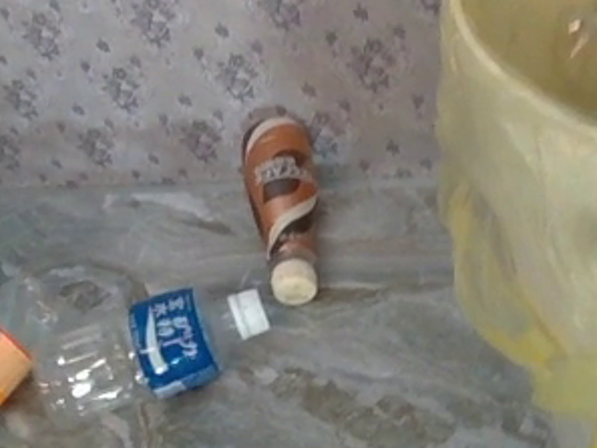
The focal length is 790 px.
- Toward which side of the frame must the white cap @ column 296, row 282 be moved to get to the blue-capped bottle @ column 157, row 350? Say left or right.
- Left.
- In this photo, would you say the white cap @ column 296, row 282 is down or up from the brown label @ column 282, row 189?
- Down.
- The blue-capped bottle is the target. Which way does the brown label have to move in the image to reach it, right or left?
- Left.
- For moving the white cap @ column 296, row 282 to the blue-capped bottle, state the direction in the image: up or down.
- Down.
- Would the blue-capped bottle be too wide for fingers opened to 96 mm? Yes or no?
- No.
